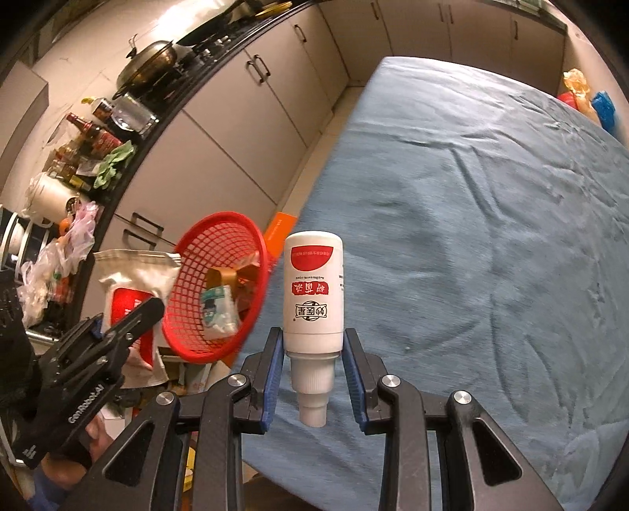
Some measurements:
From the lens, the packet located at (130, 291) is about 0.147 m away.
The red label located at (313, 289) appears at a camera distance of 0.108 m.
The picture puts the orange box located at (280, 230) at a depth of 0.503 m.
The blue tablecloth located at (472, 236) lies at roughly 0.197 m from the camera.
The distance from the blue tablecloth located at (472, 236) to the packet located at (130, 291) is 0.305 m.
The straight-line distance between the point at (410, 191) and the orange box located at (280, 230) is 0.320 m.
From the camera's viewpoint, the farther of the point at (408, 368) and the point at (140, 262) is the point at (408, 368).
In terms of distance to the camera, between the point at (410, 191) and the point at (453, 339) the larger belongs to the point at (410, 191).
